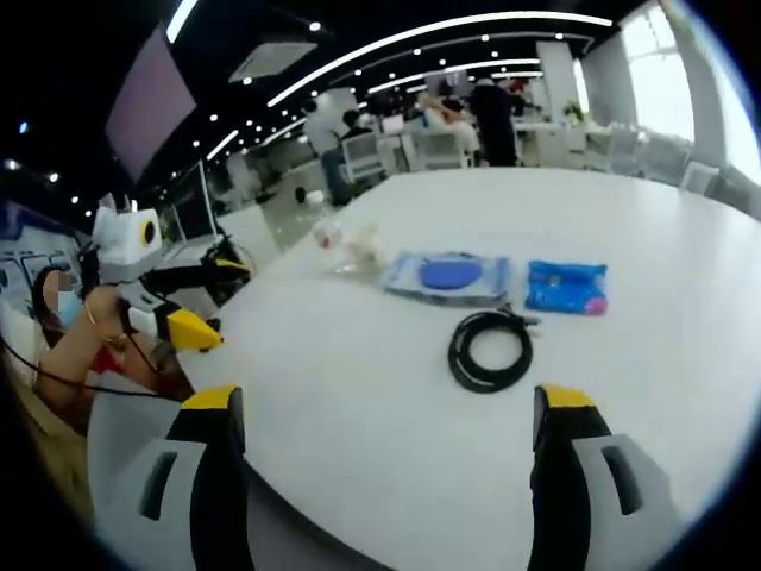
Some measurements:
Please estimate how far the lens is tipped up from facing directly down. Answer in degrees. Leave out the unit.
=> 56
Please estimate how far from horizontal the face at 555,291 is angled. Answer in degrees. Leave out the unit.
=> 13
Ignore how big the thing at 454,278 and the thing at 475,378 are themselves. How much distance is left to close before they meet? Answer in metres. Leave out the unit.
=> 0.021
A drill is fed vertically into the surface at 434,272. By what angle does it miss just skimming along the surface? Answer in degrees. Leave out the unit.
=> 88
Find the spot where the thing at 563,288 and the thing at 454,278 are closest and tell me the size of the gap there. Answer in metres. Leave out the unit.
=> 0.030
